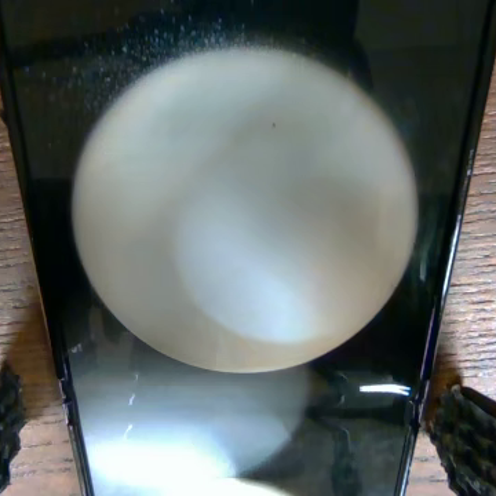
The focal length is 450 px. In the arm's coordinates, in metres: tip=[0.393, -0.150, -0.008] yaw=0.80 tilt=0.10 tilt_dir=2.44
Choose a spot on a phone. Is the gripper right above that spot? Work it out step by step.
Phone: pixel (301, 431)
Spot straight below the gripper: (234, 403)
Gap right in the picture ≈ 0.015 m
Gap up in the picture ≈ -0.007 m
Picture right, in the arm's axes = (cos(yaw), sin(yaw)) = (cos(0.80), sin(0.80)) = (0.697, 0.717)
Picture up, in the arm's axes = (-sin(yaw), cos(yaw)) = (-0.717, 0.697)
Move = gap right · picture right + gap up · picture up = 0.015 · (0.697, 0.717) + (-0.007) · (-0.717, 0.697) = (0.015, 0.006) m
Target = tip + move = (0.393, -0.150) + (0.015, 0.006) = (0.408, -0.144) m
Distance to move = √(0.015² + 0.006²) = 0.016 m
Lined up (within 0.02 m)? 0.016 < 0.02, so yes
